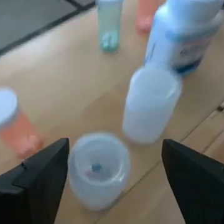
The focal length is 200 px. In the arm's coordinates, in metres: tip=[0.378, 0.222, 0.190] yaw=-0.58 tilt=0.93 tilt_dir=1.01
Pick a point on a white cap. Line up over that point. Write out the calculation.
White cap: pixel (3, 121)
Where the gripper would land: (120, 148)
Offset right in the image ≈ -0.066 m
Offset up in the image ≈ 0.014 m
Image right, in the arm's axes = (cos(yaw), sin(yaw)) = (cos(-0.58), sin(-0.58)) = (0.836, -0.548)
Image up, in the arm's axes = (-sin(yaw), cos(yaw)) = (0.548, 0.836)
Move = offset right × image right + offset up × image up = -0.066 × (0.836, -0.548) + 0.014 × (0.548, 0.836) = (-0.048, 0.048) m
Target = tip + move = (0.378, 0.222) + (-0.048, 0.048) = (0.330, 0.270) m
Distance to move = √((-0.048)² + 0.048²) = 0.068 m
Already lined up (within 0.02 m)? 0.068 ≥ 0.02, so no
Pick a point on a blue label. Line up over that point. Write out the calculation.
Blue label: pixel (187, 31)
Where the gripper would land: (120, 148)
Offset right in the image ≈ 0.056 m
Offset up in the image ≈ 0.091 m
Image right, in the arm's axes = (cos(yaw), sin(yaw)) = (cos(-0.58), sin(-0.58)) = (0.836, -0.548)
Image up, in the arm's axes = (-sin(yaw), cos(yaw)) = (0.548, 0.836)
Move = offset right × image right + offset up × image up = 0.056 × (0.836, -0.548) + 0.091 × (0.548, 0.836) = (0.097, 0.045) m
Target = tip + move = (0.378, 0.222) + (0.097, 0.045) = (0.475, 0.267) m
Distance to move = √(0.097² + 0.045²) = 0.107 m
Already lined up (within 0.02 m)? 0.107 ≥ 0.02, so no
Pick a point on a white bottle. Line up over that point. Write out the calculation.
White bottle: pixel (150, 103)
Where the gripper would land: (120, 148)
Offset right in the image ≈ 0.020 m
Offset up in the image ≈ 0.028 m
Image right, in the arm's axes = (cos(yaw), sin(yaw)) = (cos(-0.58), sin(-0.58)) = (0.836, -0.548)
Image up, in the arm's axes = (-sin(yaw), cos(yaw)) = (0.548, 0.836)
Move = offset right × image right + offset up × image up = 0.020 × (0.836, -0.548) + 0.028 × (0.548, 0.836) = (0.032, 0.012) m
Target = tip + move = (0.378, 0.222) + (0.032, 0.012) = (0.410, 0.234) m
Distance to move = √(0.032² + 0.012²) = 0.034 m
Already lined up (within 0.02 m)? 0.034 ≥ 0.02, so no
